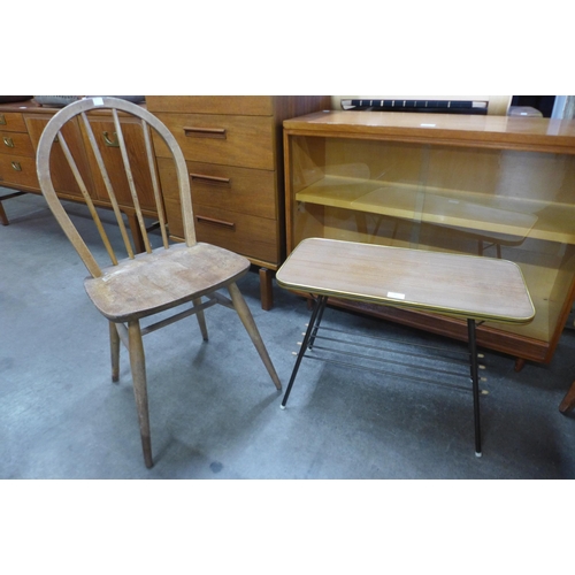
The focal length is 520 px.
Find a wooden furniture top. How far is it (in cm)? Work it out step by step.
Position in the image: (409, 280)
Opposite edges: (285, 261), (529, 296)
Size in pixels = sqrt((529 - 285)^2 + (296 - 261)^2) = 246 px
Actual size: about 58.1 cm
Depth = focal length * actual size / size in pixels = 520 * 58.1 / 246 = 122.8 cm
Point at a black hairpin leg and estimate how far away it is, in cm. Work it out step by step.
Position in the image: (475, 383)
Opposite edges: (470, 320), (478, 457)
Size in pixels = sqrt((478 - 470)^2 + (457 - 320)^2) = 137 px
Actual size: about 32.4 cm
Depth = focal length * actual size / size in pixels = 520 * 32.4 / 137 = 123.0 cm
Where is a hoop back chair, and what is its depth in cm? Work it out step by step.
Position in the image: (151, 266)
Opposite edges: (82, 100), (151, 466)
Size in pixels = sqrt((151 - 82)^2 + (466 - 100)^2) = 372 px
Actual size: about 93.0 cm
Depth = focal length * actual size / size in pixels = 520 * 93.0 / 372 = 130.0 cm
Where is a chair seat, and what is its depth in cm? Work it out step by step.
Position in the image: (162, 280)
Opposite edges: (91, 298), (246, 259)
Size in pixels = sqrt((246 - 91)^2 + (298 - 259)^2) = 160 px
Actual size: about 40.0 cm
Depth = focal length * actual size / size in pixels = 520 * 40.0 / 160 = 130.0 cm
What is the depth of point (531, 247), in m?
1.490
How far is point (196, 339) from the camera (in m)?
1.740
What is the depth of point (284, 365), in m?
1.600
